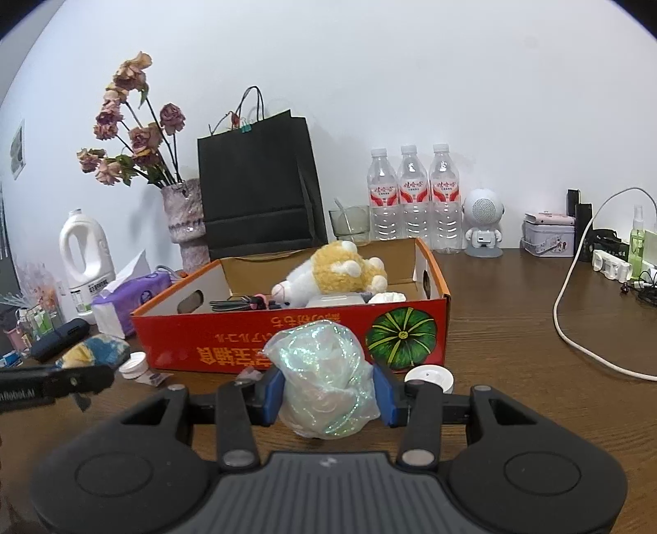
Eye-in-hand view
**Which is the closer of the two, pixel x=456, y=480 or pixel x=572, y=307?
A. pixel x=572, y=307 B. pixel x=456, y=480**
B

**Report the depth value at pixel x=235, y=280.
A. 34.2 cm B. 50.4 cm**
B

**what depth is pixel x=279, y=65 at
A. 122.1 cm B. 56.7 cm C. 12.3 cm D. 26.4 cm**
B

**Relative to pixel x=287, y=383, how far back does pixel x=496, y=198 sit?
A. 89.9 cm B. 58.8 cm C. 38.5 cm**
C

**i need the depth for pixel x=233, y=150
A. 58.0 cm B. 126.1 cm**
A

**I'm wondering how far pixel x=572, y=307 is from pixel x=456, y=480.
A. 117.8 cm B. 68.0 cm C. 39.2 cm D. 204.2 cm**
C

